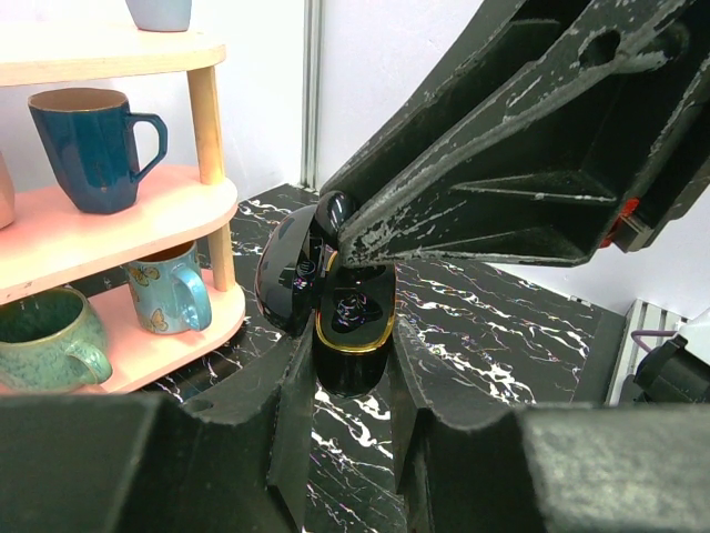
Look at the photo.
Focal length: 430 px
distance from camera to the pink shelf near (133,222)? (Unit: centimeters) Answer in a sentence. The camera sees the pink shelf near (133,222) at a depth of 44.8 cm.
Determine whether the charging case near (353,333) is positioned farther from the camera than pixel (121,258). no
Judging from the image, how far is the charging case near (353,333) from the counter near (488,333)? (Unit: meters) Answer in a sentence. The real-world distance between the charging case near (353,333) and the counter near (488,333) is approximately 0.566 m.
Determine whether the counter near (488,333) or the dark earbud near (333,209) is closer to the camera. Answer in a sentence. From the camera's viewpoint, the closer of the counter near (488,333) and the dark earbud near (333,209) is the dark earbud.
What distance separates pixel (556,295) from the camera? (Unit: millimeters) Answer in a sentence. Along the camera's viewing axis, pixel (556,295) is 742 mm out.
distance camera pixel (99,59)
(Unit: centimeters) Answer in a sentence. Relative to the camera, pixel (99,59) sits at a depth of 32.6 cm.
